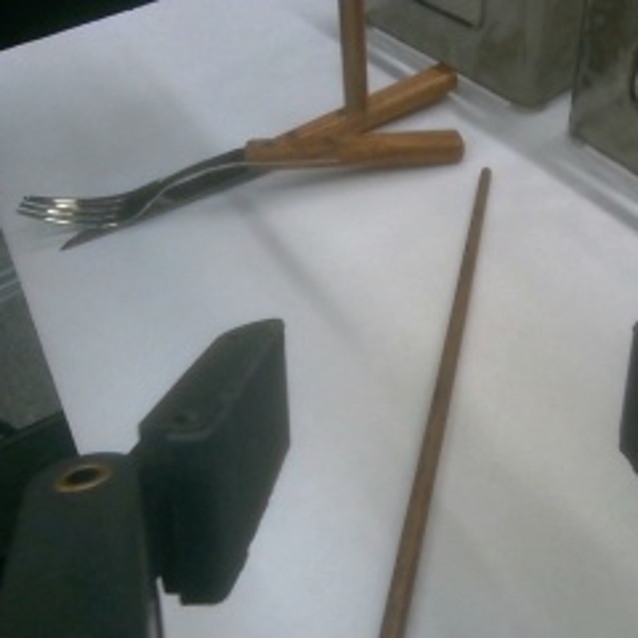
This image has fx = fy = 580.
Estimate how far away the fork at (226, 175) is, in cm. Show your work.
True span: about 20.1 cm
Opposite edges: (26, 214), (456, 131)
Apparent span = sqrt((456 - 26)^2 + (214 - 131)^2) = 438 px
Depth = focal length * true span / apparent span = 580 * 20.1 / 438 = 26.6 cm
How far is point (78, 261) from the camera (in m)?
0.253
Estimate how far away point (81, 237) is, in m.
0.263
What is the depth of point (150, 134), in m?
0.307
